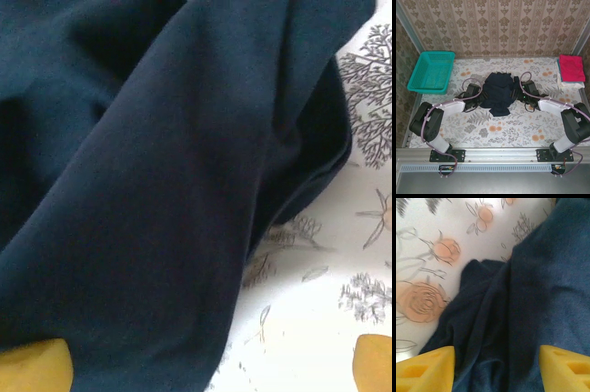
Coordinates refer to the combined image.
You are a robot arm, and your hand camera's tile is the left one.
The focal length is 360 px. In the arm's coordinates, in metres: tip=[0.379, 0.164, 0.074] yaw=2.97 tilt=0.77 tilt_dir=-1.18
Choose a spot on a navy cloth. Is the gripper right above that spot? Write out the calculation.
Navy cloth: pixel (97, 182)
Going straight down, the gripper lands at: (278, 329)
Error right in the image: about -0.017 m
Error up in the image: about 0.043 m
Image right, in the arm's axes = (cos(yaw), sin(yaw)) = (cos(2.97), sin(2.97)) = (-0.985, 0.171)
Image up, in the arm's axes = (-sin(yaw), cos(yaw)) = (-0.171, -0.985)
Move = error right * image right + error up * image up = -0.017 * (-0.985, 0.171) + 0.043 * (-0.171, -0.985) = (0.009, -0.045) m
Goal = tip + move = (0.379, 0.164) + (0.009, -0.045) = (0.388, 0.119) m
Distance to move = sqrt(0.009^2 + (-0.045)^2) = 0.046 m
Lined up (within 0.02 m)? 0.046 >= 0.02, so no
